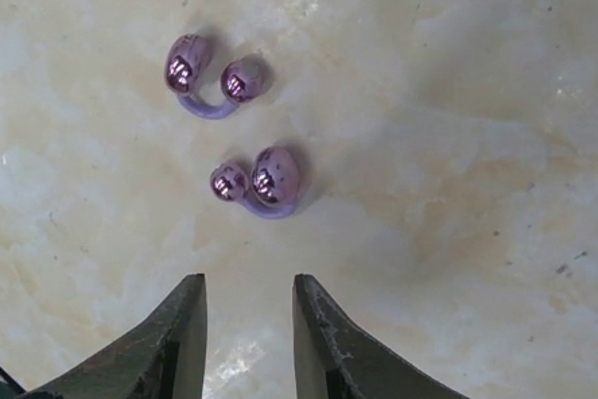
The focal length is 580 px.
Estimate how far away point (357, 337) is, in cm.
9.9
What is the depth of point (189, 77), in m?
0.172
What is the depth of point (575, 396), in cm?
19.0
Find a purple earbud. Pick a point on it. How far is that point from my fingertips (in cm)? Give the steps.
Where the fingertips would meet: at (250, 285), depth ≈ 14.9 cm
Purple earbud: at (267, 188), depth ≈ 17.8 cm
Forward = object depth - fingertip depth = 17.8 - 14.9 = 2.9 cm
Right of the fingertips ≈ 0.4 cm
Down from the fingertips ≈ -2.6 cm
Total distance = sqrt(forward^2 + right^2 + down^2) = sqrt(2.9^2 + 0.4^2 + (-2.6)^2) = 3.9 cm
